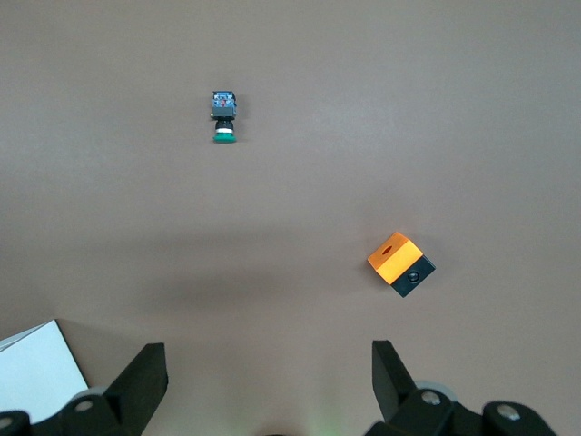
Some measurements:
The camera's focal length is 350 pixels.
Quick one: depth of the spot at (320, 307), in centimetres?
~64.2 cm

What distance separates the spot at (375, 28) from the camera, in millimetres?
~569 mm

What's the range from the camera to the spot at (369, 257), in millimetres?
~624 mm

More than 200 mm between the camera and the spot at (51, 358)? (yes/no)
yes

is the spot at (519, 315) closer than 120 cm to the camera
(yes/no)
yes

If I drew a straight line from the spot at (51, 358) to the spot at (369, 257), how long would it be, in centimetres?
~58.2 cm

